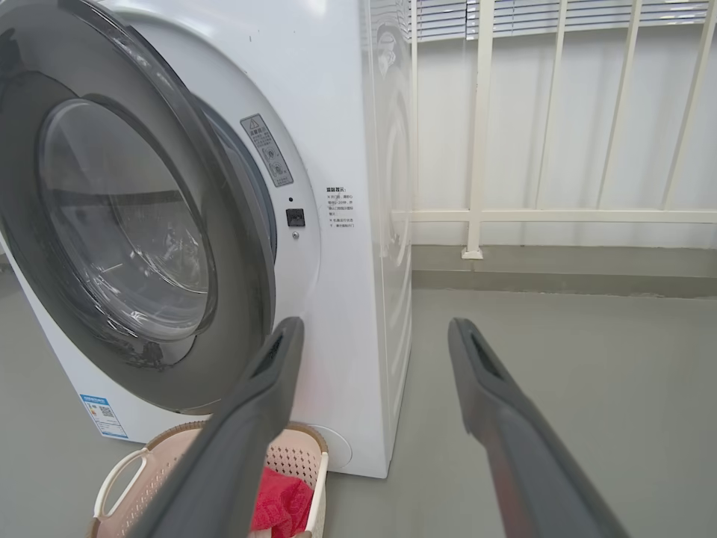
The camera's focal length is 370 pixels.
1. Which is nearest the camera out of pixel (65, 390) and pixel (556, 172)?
pixel (65, 390)
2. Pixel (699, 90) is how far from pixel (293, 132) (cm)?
135.6
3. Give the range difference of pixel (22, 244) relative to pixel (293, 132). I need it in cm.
11.5
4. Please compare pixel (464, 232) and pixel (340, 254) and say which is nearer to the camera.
pixel (340, 254)
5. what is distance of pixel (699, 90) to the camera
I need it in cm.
108.9
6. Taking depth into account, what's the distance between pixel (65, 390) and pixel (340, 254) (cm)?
94.0
